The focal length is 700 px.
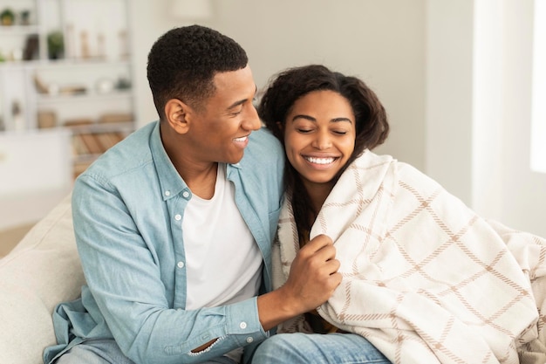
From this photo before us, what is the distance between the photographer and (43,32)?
577 centimetres

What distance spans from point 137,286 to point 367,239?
544mm

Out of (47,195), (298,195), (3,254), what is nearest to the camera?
(298,195)

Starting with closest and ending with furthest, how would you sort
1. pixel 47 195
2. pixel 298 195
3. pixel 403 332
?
pixel 403 332, pixel 298 195, pixel 47 195

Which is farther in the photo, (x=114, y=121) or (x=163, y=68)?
(x=114, y=121)

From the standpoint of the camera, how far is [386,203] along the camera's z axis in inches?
67.5

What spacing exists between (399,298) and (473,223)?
1.04 feet

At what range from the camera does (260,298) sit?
1.51 metres

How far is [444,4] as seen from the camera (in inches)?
114

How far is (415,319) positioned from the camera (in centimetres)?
143

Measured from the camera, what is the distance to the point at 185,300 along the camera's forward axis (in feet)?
5.34

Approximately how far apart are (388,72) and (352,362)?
2.44 metres

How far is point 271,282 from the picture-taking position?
1.76 m

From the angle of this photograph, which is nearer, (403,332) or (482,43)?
(403,332)

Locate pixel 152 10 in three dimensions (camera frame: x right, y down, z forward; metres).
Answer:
(-1.02, -1.44, 5.88)

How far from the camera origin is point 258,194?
68.2 inches

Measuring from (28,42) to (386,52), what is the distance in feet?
11.2

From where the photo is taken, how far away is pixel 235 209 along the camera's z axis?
5.60 ft

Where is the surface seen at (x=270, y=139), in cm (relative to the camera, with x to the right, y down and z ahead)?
(-1, -11, 183)

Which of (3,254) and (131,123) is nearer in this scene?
(3,254)

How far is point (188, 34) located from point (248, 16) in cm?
339

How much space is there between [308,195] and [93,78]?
474cm

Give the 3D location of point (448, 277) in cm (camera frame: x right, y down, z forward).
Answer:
(41, 22, 162)
